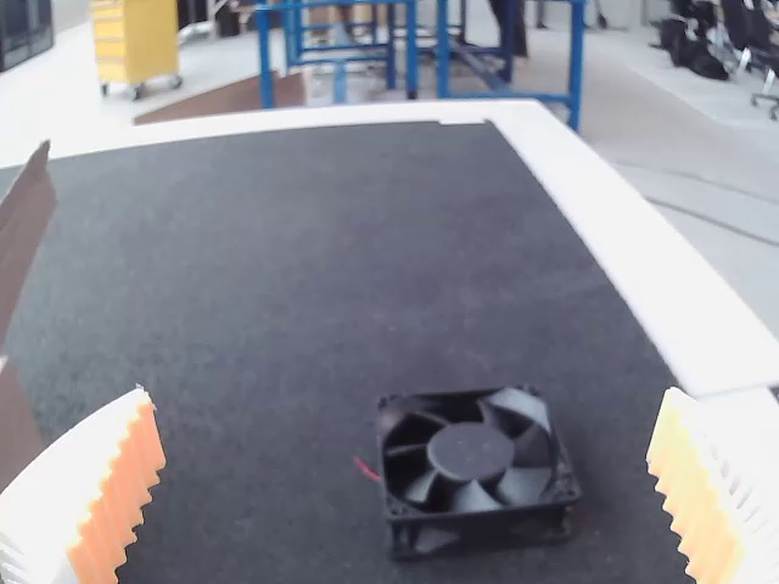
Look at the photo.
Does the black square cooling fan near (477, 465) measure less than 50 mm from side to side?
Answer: No
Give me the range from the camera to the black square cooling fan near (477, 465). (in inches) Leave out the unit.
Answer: 12.6
